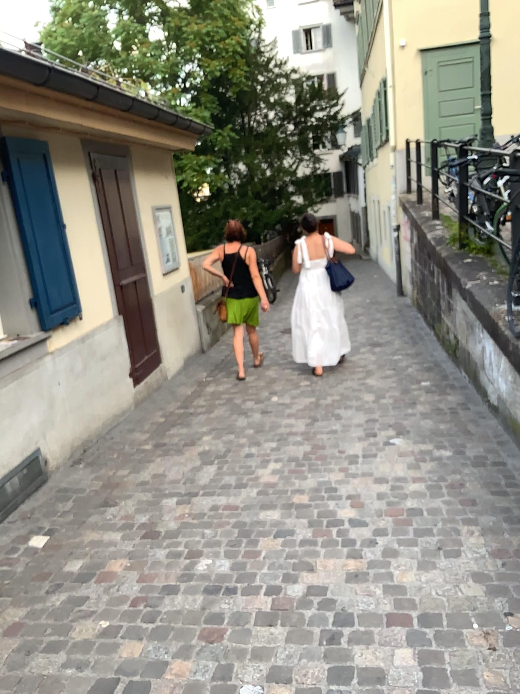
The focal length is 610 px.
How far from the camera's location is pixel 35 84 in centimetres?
360

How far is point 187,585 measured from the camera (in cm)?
266

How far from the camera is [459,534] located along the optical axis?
9.30 feet

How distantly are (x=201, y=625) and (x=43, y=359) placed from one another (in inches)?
90.4

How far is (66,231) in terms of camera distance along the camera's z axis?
4524 millimetres

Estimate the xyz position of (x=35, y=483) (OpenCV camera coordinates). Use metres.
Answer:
(-1.41, 0.86, 3.81)

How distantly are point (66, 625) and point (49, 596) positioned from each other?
0.86 feet

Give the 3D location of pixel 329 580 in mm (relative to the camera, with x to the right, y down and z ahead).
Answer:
(295, 993, 2591)

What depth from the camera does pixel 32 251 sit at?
160 inches

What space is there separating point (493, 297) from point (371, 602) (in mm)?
2770

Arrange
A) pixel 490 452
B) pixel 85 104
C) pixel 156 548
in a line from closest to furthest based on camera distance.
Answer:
pixel 156 548, pixel 490 452, pixel 85 104

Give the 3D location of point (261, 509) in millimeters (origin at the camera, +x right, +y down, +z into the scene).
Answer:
(7, 892, 3343)

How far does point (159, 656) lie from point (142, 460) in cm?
215

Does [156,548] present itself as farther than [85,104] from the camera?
No

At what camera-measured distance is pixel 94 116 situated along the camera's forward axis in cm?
447

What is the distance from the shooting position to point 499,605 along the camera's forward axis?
2303 millimetres

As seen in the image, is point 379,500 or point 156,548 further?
point 379,500

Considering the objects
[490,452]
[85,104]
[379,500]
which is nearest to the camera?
[379,500]

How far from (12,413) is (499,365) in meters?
3.21

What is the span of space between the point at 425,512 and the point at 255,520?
0.88m

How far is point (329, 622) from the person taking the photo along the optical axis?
231 cm

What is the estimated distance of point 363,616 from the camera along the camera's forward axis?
232 cm
